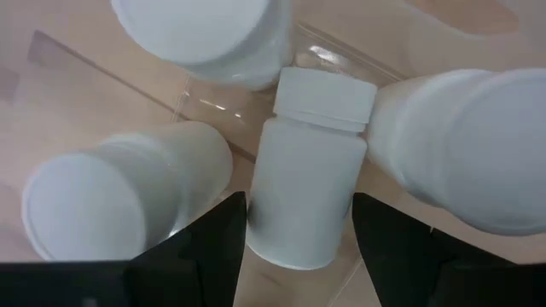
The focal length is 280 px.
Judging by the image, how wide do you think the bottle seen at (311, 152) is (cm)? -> Roughly 3.9 centimeters
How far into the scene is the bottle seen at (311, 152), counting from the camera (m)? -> Roughly 0.098 meters
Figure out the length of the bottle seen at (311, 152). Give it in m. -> Roughly 0.073 meters
